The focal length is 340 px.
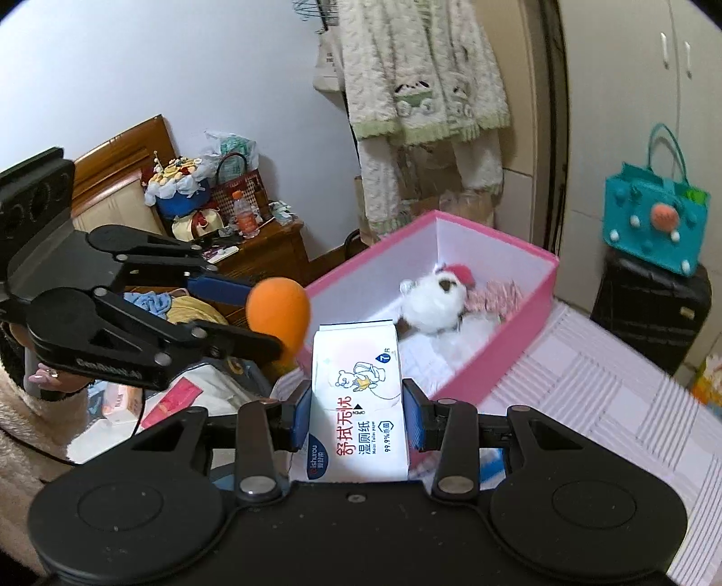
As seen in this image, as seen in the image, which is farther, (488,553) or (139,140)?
(139,140)

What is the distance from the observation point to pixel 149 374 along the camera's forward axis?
0.13 m

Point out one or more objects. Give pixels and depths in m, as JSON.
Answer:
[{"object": "white striped bed cover", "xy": [587, 388], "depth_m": 0.320}, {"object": "box", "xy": [510, 334], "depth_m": 0.306}, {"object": "ball", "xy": [278, 311], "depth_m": 0.189}]

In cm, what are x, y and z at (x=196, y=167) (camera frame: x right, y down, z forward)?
(-54.2, -48.6, 96.9)

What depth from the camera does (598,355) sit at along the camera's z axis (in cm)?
34.7

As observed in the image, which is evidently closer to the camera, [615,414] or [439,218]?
[615,414]

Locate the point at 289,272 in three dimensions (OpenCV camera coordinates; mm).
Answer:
(-240, -141, 1176)

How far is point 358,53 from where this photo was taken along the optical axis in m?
0.69

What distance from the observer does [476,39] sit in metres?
0.72

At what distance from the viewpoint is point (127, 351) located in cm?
12.4

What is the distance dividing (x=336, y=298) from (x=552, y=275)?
0.26m

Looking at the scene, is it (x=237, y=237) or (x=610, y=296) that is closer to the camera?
(x=610, y=296)

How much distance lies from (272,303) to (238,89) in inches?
50.31

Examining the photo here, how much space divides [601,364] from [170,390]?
0.87 m

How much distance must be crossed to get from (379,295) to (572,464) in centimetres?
40.6

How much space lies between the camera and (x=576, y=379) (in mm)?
334

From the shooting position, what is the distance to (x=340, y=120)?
1.34 m

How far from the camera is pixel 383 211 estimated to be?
1.02 metres
